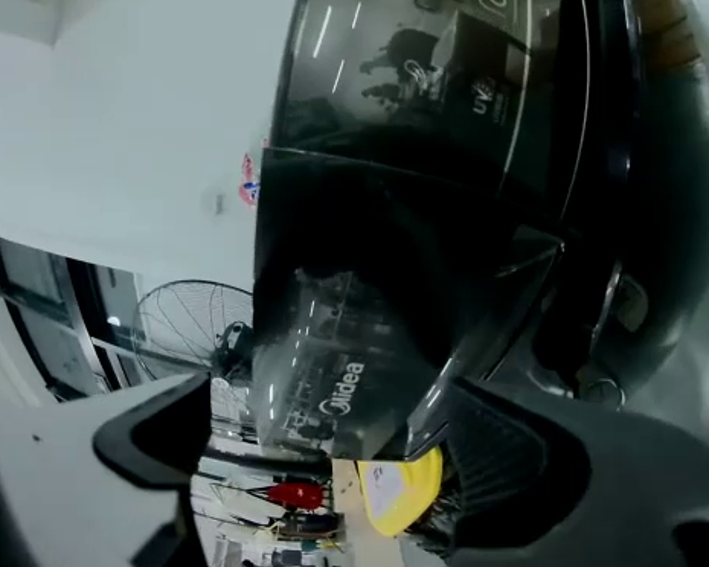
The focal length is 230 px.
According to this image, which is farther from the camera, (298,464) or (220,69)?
(298,464)

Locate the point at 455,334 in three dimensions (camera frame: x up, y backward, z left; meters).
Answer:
(-0.023, -0.101, -0.045)

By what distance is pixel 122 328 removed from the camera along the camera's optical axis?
139.5cm

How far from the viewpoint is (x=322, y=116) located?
0.275 ft

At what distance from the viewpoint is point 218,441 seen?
1997mm

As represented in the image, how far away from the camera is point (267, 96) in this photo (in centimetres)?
63.4

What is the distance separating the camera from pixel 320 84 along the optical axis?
0.065 meters

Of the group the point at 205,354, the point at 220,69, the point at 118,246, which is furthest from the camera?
the point at 205,354

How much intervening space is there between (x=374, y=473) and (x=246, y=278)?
86.2cm

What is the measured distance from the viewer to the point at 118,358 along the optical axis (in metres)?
1.452

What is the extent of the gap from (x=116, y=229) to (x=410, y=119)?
1.296 metres

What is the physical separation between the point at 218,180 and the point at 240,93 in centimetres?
34.0

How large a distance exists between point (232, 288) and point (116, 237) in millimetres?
650

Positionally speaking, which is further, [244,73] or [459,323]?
[244,73]

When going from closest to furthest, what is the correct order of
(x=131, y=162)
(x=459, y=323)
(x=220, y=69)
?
(x=459, y=323) < (x=220, y=69) < (x=131, y=162)

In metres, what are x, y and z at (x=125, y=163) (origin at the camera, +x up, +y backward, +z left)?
(0.495, -0.607, 0.946)

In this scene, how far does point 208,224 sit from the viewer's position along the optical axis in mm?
804

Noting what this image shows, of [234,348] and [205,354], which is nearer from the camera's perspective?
[234,348]

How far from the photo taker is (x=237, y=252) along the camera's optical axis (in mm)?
878

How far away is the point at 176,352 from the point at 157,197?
1.363 metres

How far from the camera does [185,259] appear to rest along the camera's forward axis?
847 millimetres

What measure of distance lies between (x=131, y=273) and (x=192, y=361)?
2.718 ft

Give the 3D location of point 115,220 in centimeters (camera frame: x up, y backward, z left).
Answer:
(27.6, -69.5, 108.4)
